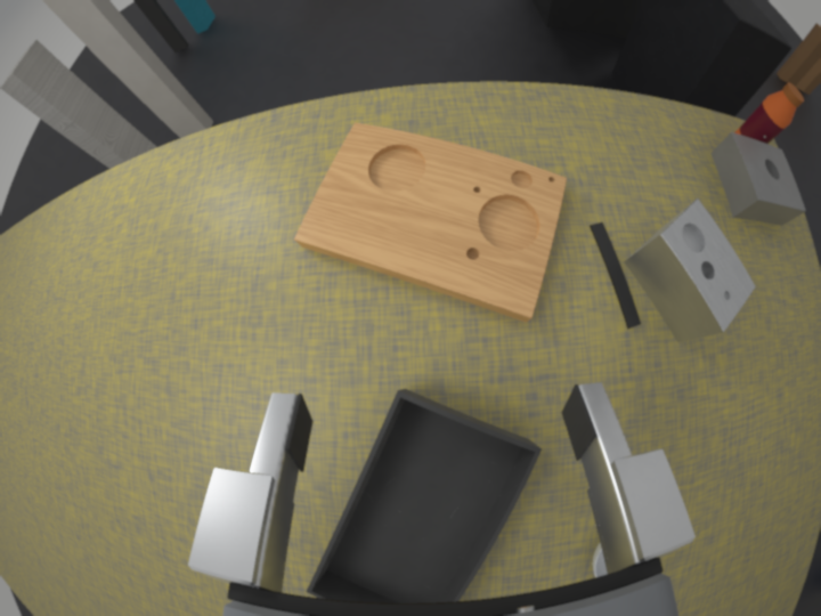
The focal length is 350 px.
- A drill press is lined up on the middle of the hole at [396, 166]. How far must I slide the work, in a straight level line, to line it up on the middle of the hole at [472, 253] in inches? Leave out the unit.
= 4
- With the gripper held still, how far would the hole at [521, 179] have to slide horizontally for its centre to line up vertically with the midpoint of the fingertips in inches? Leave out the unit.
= 8
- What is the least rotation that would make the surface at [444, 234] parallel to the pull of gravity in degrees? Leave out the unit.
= 90
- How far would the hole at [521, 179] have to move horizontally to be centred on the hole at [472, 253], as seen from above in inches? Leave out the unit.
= 3
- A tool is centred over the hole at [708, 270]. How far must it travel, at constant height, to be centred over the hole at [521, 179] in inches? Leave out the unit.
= 7
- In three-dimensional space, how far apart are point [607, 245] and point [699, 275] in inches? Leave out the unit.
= 4
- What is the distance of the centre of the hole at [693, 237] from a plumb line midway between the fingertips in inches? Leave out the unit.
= 9
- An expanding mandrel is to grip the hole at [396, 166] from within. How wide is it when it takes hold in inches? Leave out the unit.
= 2
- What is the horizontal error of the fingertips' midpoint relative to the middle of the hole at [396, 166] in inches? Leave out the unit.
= 8
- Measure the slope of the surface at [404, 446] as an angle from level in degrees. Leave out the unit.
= 0
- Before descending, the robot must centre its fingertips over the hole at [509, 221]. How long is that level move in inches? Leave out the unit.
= 6
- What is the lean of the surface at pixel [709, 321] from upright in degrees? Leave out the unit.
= 1
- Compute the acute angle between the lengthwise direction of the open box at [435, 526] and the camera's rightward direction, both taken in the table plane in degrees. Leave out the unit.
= 66
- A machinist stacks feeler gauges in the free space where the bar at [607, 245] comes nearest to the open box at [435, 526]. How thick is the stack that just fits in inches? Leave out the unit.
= 5
